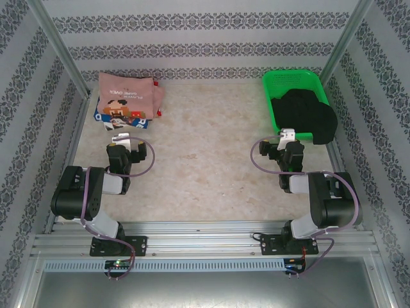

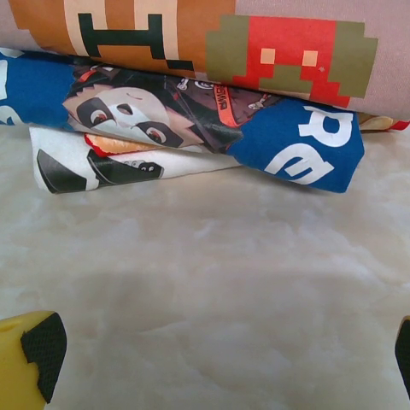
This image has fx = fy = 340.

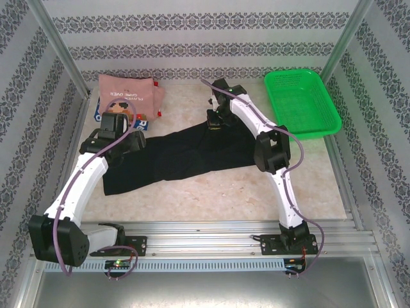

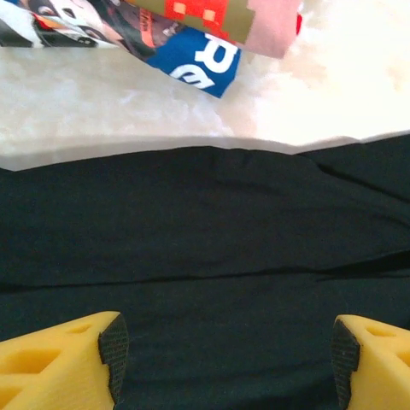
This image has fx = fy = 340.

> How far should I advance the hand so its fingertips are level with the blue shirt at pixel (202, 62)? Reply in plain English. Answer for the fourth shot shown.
216 mm forward.
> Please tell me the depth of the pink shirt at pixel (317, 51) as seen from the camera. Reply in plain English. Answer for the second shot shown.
About 163 mm from the camera.
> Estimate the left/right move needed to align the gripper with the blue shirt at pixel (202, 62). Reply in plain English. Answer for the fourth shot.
It comes to 22 mm left.
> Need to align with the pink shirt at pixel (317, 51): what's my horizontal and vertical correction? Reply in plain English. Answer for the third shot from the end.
You'd go 43 mm right and 69 mm up.
